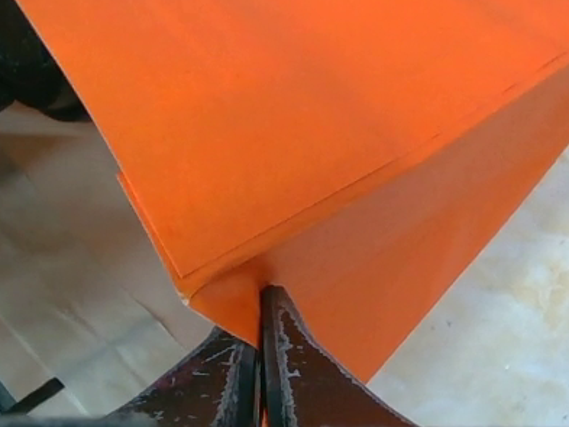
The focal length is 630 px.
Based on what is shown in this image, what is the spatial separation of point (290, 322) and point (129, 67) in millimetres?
74

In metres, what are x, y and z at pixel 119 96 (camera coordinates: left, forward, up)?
(0.038, 0.143, 0.027)

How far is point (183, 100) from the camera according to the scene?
14.7cm

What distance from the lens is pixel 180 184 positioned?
0.14 m

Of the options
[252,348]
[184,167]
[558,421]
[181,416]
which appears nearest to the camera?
[181,416]

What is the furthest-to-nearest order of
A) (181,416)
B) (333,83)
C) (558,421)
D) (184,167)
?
(558,421) > (333,83) > (184,167) > (181,416)

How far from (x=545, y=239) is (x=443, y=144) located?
20.3cm

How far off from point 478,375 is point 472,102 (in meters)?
0.20

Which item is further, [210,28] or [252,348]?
[210,28]

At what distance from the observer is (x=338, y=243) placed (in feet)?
0.49

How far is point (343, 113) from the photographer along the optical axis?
0.510 feet

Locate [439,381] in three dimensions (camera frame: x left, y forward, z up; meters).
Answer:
(-0.081, 0.328, -0.088)

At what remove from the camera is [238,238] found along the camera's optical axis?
0.13 meters

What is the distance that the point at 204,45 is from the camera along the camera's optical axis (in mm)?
158

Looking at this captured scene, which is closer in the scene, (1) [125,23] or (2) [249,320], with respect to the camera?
(2) [249,320]

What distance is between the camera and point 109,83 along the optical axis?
0.14 meters

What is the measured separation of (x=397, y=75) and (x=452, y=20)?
0.03 m

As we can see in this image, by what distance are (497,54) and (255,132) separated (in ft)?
0.26

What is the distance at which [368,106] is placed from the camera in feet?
0.52

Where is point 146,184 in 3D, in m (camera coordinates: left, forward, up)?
(0.029, 0.133, 0.006)

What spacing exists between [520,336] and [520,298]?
1.9 cm

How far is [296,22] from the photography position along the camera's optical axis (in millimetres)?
170

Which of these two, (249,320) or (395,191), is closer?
(249,320)
